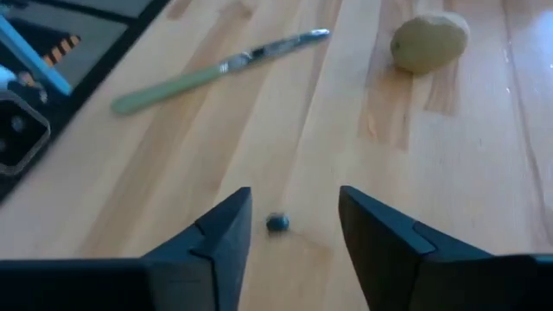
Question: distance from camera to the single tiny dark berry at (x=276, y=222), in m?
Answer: Somewhere near 0.193 m.

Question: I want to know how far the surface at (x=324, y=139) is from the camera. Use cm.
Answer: Somewhere near 23.1 cm.

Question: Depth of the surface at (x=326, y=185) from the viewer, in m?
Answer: I'd say 0.212 m.

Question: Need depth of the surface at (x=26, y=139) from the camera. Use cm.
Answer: The surface at (x=26, y=139) sits about 19.9 cm away.

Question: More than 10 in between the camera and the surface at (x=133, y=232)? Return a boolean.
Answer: False

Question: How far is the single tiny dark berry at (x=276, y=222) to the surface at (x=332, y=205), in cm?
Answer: Roughly 4.3 cm.

